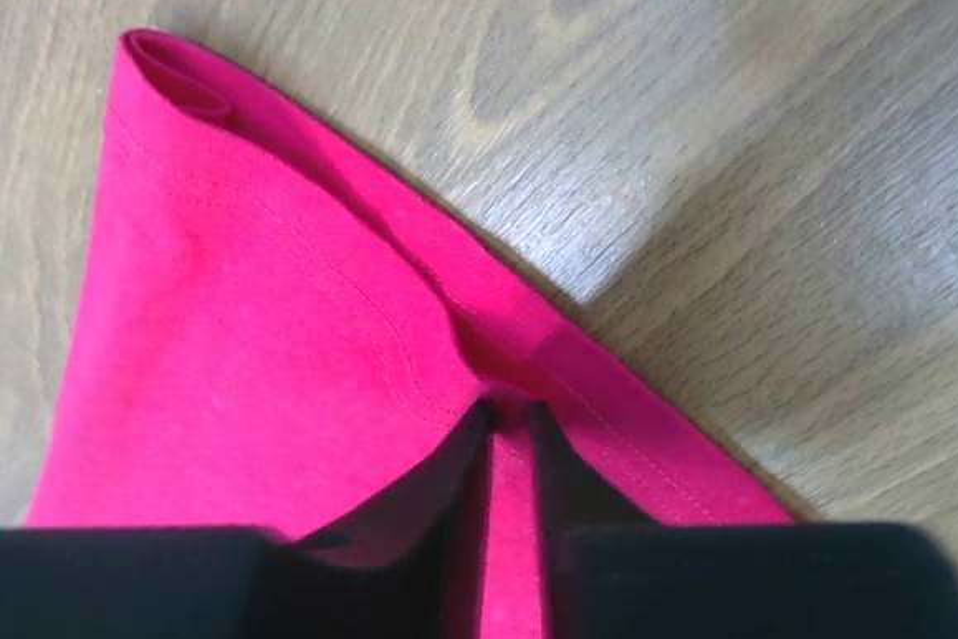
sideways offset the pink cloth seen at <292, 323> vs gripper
About 0.058 m left.
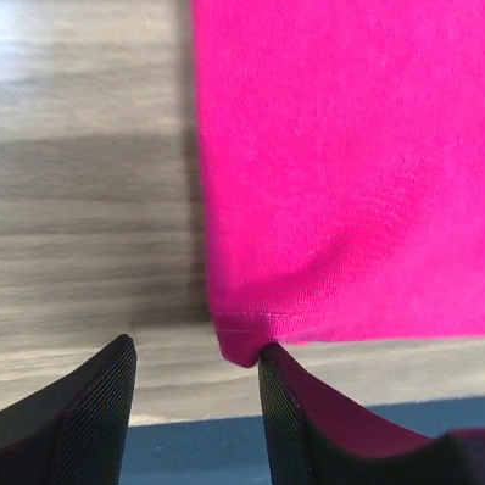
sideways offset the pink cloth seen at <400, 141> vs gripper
About 0.051 m right.
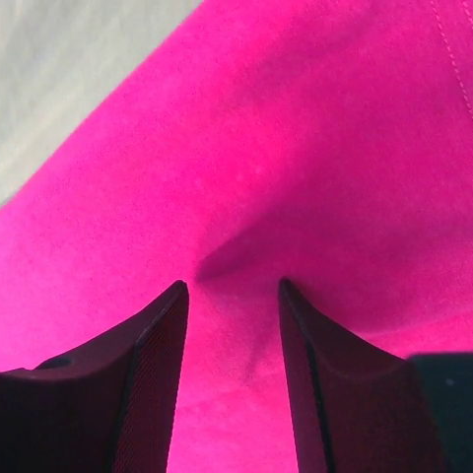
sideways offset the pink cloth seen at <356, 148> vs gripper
About 0.040 m right.
